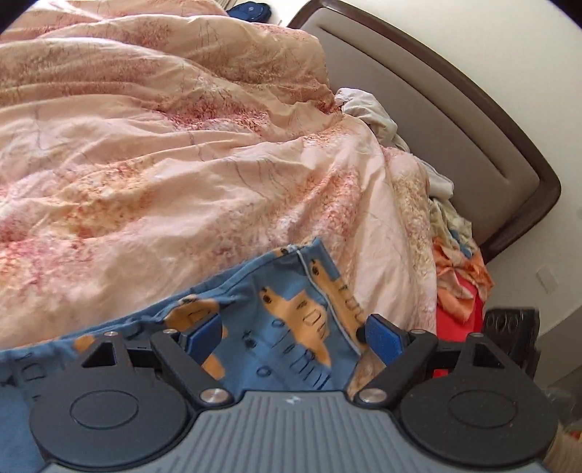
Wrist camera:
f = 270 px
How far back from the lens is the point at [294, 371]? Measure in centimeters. Roughly 19.6 cm.
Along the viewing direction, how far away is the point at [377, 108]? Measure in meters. Roughly 0.936 m.
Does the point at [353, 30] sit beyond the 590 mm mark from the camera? Yes.
